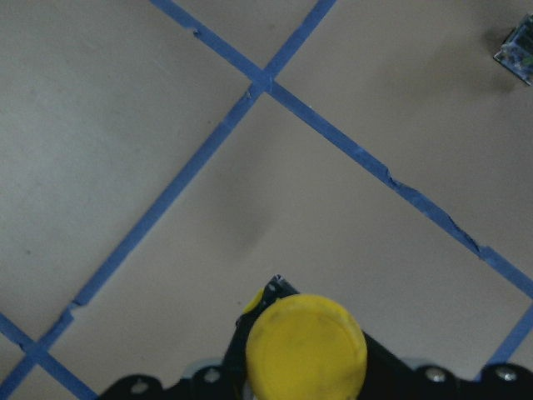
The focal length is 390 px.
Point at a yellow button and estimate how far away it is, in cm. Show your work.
Pixel: (306, 346)
Edge pixels: (246, 347), (366, 347)
Apparent size = 366 − 246 = 120 px
Actual size ≈ 3.7 cm
Distance = focal length × actual size / apparent size = 390 × 3.7 / 120 = 12.0 cm
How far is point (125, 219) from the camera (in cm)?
26.4
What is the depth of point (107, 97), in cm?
26.8
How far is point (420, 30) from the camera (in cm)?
26.6
